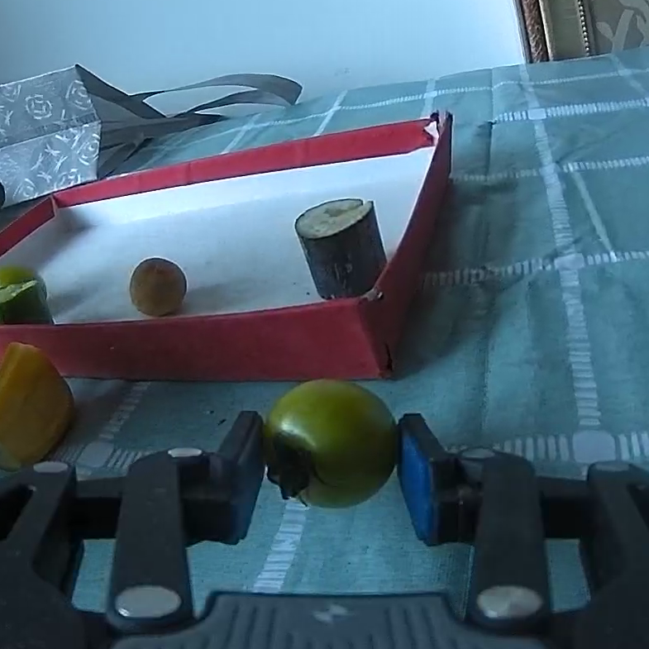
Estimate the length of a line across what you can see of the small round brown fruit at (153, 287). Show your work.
Real size ≈ 2.9 cm
Endpoints: (129, 287), (187, 287)
Size in the image = 187 − 129 = 58 px
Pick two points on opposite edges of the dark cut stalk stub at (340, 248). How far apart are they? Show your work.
Real size ≈ 3.3 cm
Endpoints: (305, 257), (381, 239)
Size in the image = √((381 − 305)² + (257 − 239)²) = 78 px
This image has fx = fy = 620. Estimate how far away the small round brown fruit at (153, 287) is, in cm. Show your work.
Distance from the camera = focal length × real size ÷ size in the image = 620 × 2.9 ÷ 58 = 31.0 cm
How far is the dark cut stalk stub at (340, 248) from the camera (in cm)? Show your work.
Distance from the camera = focal length × real size ÷ size in the image = 620 × 3.3 ÷ 78 = 26.2 cm
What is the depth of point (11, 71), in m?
0.857
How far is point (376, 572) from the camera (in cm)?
14.7
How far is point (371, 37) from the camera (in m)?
0.735
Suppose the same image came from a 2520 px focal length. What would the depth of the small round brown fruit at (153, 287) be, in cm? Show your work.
Distance from the camera = focal length × real size ÷ size in the image = 2520 × 2.9 ÷ 58 = 126.0 cm
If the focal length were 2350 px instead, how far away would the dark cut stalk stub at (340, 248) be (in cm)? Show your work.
Distance from the camera = focal length × real size ÷ size in the image = 2350 × 3.3 ÷ 78 = 99.4 cm
